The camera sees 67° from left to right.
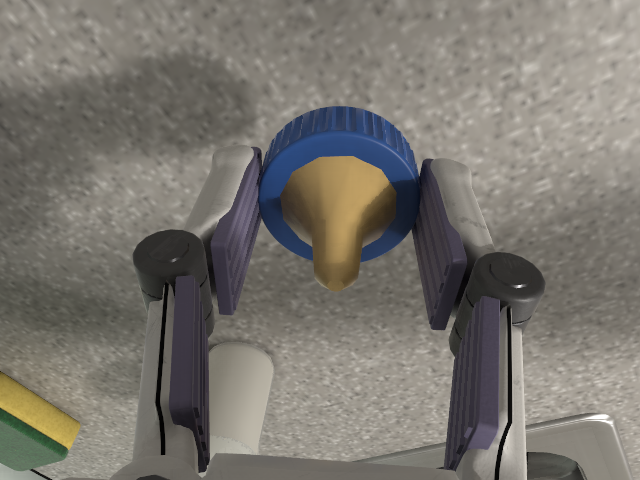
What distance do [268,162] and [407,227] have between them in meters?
0.04

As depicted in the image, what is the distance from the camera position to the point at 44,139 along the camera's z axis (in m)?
0.25

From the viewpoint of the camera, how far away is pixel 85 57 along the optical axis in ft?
0.72

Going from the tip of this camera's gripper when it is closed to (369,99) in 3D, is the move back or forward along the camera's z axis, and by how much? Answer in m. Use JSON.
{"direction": "forward", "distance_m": 0.088}

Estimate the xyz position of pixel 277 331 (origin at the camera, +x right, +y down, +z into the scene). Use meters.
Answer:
(-0.029, 0.063, 0.334)

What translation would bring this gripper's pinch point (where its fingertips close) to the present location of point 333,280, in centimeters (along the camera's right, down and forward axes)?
(-0.2, 1.7, -2.3)

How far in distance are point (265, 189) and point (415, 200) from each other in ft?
0.14

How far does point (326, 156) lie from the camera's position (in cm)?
12.9

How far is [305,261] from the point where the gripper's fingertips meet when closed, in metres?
0.16

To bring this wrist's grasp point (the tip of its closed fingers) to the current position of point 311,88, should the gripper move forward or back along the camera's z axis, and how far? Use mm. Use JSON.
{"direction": "forward", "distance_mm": 86}

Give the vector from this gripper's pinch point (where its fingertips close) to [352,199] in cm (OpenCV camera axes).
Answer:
(0.3, -0.3, -1.0)

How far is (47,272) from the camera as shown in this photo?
309mm

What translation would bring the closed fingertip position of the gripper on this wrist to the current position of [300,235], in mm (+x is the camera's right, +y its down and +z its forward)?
(-11, 6, 3)

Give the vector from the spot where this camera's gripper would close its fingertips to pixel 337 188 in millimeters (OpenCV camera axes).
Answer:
(-1, -6, -10)

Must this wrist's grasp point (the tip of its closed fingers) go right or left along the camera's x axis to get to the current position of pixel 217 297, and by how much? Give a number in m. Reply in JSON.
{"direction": "left", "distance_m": 0.030}

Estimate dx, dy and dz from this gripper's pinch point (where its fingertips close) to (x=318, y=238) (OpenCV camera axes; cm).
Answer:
(-0.5, 0.7, -1.5)

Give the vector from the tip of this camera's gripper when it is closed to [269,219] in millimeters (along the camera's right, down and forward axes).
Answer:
(-20, 1, 7)

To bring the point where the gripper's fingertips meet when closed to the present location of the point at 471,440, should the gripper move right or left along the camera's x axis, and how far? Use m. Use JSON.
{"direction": "right", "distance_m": 0.020}

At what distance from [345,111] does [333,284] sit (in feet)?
0.16

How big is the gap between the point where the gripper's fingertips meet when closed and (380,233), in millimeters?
15
